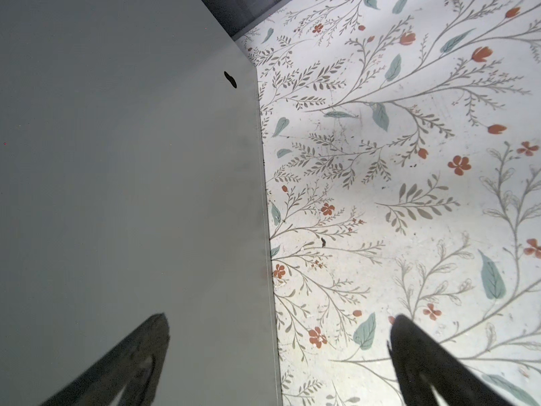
extra depth of the spot at (244, 243) over the spot at (99, 253) (inches): 5
the spot at (399, 121) z distance from camera (inches): 9
Euclidean distance the spot at (244, 243) to the spot at (99, 253) (inches): 5
farther one between the spot at (528, 366) and the spot at (382, 380): spot at (382, 380)
the spot at (386, 190) range from camera (inches): 9
